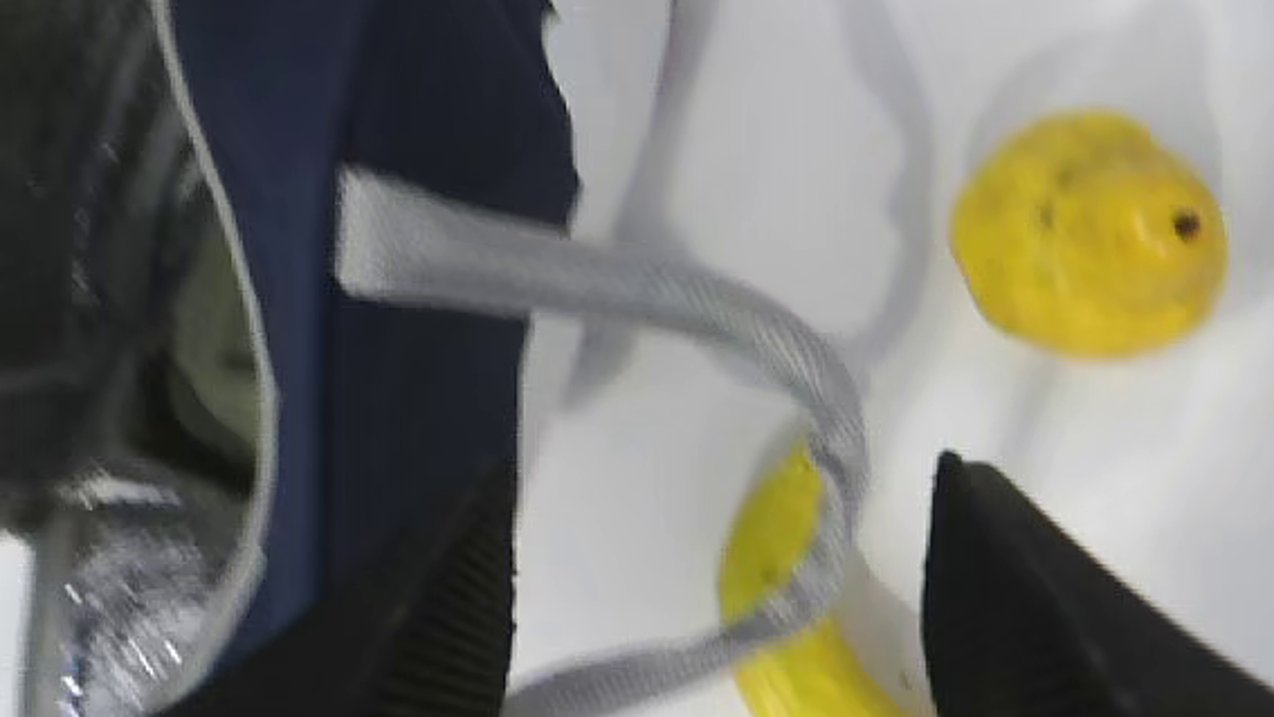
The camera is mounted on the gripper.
Input: Do you know how wide the pear at 1088,239 is in centimetres? No need to be exact.
Output: 7cm
Input: How far off is the pear at 1088,239 from the banana at 832,709 in centimetres? No need to be exact.
Output: 15cm
Input: Estimate how far from the lens the pear at 1088,239 is. In centimetres, please. No need to be exact.
Output: 27cm
Input: Could you estimate how far the banana at 832,709 is from the camera in centimetres? No need to be exact.
Output: 31cm
